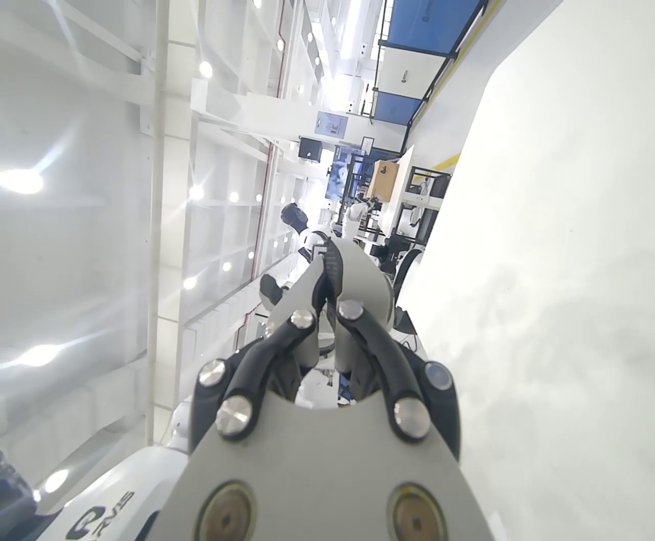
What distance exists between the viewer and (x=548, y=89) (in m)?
0.29

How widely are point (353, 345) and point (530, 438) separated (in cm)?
25.4

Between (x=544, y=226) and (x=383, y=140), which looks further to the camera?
(x=383, y=140)

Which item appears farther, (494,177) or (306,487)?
(494,177)

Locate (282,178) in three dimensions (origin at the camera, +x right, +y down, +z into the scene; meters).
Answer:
(-1.449, -1.720, 5.232)

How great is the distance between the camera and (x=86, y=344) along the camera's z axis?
2.69 m

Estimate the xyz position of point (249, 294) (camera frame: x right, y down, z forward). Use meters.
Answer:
(-2.038, 0.875, 4.864)

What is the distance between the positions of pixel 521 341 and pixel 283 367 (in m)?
0.28

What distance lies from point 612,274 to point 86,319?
161.48 inches

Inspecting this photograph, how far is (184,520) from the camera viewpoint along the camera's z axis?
0.140 feet

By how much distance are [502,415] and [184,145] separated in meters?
3.54

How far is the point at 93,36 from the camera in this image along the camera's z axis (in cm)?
212.2

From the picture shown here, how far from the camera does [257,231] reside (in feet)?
16.55

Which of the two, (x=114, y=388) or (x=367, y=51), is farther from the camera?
(x=367, y=51)

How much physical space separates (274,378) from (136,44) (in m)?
3.99

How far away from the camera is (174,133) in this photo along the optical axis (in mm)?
2680

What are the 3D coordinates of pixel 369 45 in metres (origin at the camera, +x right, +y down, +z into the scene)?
(0.501, -4.234, 4.640)

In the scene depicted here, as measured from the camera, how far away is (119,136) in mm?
2507

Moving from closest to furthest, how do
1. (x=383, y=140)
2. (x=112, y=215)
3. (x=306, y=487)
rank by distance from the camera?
(x=306, y=487) → (x=112, y=215) → (x=383, y=140)

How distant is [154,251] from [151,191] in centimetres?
77.8

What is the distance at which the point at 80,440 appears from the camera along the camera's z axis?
278.7 cm

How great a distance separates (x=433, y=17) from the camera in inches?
101.69

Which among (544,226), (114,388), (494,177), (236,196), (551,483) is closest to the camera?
(551,483)
